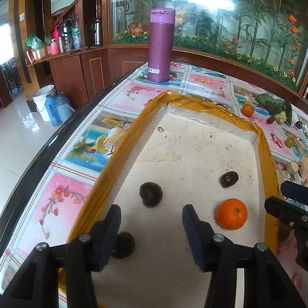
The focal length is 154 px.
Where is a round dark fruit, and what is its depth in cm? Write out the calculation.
Location: (151, 194)
Endpoints: (146, 182), (156, 205)
Size in the image = sqrt((156 - 146)^2 + (205 - 182)^2) = 25 px
Real size ≈ 2.7 cm
Depth = focal length * real size / size in the image = 154 * 2.7 / 25 = 16.6 cm
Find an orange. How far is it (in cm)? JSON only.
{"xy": [232, 214], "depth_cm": 13.4}
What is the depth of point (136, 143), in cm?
18.5
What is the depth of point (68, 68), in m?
1.018
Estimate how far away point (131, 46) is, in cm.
92.6
